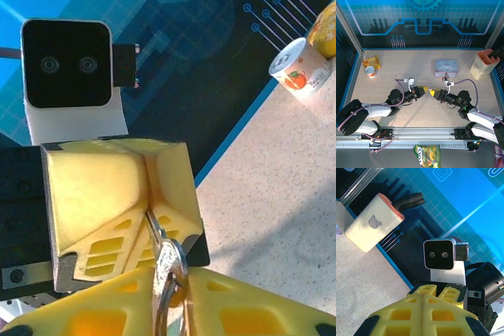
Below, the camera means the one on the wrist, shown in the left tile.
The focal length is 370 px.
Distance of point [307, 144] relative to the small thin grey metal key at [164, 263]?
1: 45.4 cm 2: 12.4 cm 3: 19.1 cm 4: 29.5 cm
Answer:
1
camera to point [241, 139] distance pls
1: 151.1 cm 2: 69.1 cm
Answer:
2
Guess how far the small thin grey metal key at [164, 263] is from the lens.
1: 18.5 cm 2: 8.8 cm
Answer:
2
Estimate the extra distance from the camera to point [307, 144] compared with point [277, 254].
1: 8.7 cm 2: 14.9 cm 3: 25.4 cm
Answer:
1
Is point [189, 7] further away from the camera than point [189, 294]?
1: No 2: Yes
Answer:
2
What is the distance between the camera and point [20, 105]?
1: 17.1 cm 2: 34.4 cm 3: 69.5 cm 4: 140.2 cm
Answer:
3
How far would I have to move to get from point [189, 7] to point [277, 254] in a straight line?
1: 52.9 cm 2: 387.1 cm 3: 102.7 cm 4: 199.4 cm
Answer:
1
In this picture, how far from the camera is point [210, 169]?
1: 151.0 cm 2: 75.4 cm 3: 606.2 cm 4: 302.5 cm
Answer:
2
